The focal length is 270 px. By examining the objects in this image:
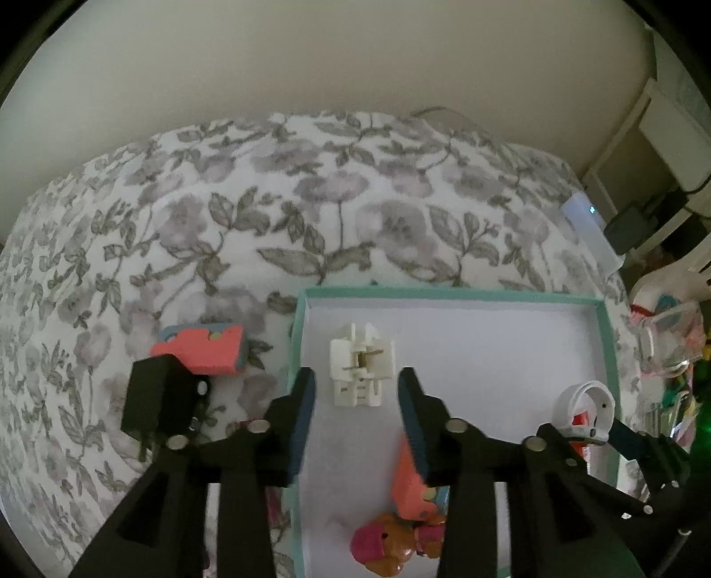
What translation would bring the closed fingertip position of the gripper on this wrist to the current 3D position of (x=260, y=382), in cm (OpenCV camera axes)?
(-6.7, 2.0, 5.2)

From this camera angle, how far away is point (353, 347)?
150mm

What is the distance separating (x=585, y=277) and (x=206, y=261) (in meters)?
0.406

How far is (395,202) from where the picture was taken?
246 mm

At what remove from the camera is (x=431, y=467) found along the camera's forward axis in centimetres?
6.5

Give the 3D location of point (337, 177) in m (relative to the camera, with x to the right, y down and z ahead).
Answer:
(-0.017, -0.129, 0.254)

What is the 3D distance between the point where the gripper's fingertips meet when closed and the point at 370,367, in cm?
1.7

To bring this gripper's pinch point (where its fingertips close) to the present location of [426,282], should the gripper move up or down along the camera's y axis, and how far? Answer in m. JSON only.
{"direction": "up", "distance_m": 0.053}

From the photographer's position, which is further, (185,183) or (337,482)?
(185,183)

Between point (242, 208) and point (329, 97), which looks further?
point (329, 97)

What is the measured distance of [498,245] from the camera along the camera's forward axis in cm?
23.9

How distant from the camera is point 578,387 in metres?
0.134

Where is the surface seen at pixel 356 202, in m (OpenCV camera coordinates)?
(0.002, -0.095, 0.243)

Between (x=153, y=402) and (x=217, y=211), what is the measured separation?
0.187m

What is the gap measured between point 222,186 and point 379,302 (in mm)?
206

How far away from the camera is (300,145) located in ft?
0.895

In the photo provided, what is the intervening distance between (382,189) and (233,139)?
20.7 centimetres

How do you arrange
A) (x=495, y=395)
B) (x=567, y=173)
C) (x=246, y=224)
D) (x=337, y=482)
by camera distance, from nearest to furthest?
(x=337, y=482), (x=495, y=395), (x=246, y=224), (x=567, y=173)

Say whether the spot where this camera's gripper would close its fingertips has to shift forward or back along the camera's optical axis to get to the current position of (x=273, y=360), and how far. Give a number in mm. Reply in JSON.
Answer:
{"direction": "forward", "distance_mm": 58}

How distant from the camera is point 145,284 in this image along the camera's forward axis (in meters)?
0.201

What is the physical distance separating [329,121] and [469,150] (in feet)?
0.610

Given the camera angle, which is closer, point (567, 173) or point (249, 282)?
point (249, 282)

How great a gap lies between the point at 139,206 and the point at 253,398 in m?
0.265

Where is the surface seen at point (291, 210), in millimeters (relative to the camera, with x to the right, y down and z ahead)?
(-57, -86, 235)

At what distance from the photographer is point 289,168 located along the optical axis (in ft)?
0.843

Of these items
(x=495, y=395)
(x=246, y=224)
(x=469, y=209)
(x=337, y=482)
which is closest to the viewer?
(x=337, y=482)

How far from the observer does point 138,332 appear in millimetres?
186
